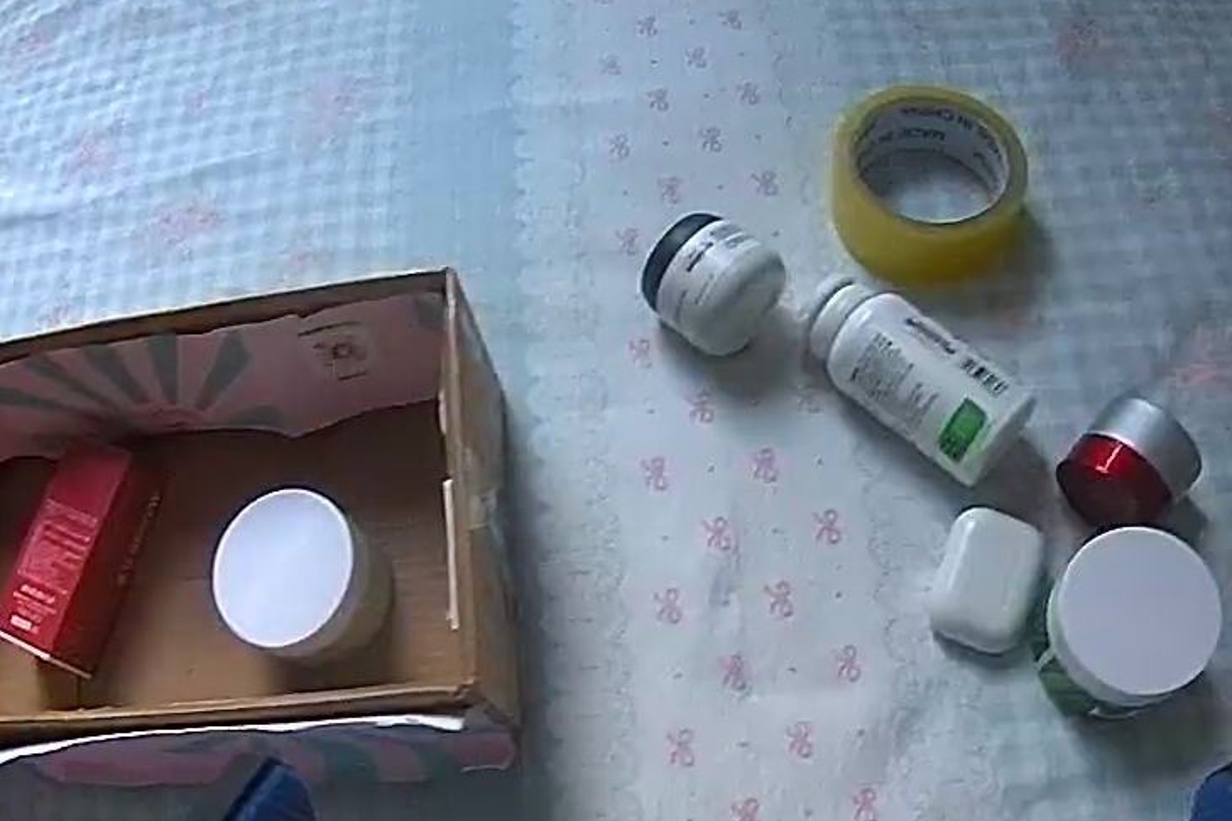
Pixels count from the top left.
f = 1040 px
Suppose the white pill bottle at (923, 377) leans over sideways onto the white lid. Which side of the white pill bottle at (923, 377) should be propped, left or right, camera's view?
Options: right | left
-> right
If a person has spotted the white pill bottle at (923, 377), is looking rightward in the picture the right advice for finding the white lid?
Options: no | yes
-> yes
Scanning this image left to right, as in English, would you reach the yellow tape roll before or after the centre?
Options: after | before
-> after
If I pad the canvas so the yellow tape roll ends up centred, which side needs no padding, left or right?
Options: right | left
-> left
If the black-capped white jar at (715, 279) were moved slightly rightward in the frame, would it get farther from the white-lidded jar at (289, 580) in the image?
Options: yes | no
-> yes
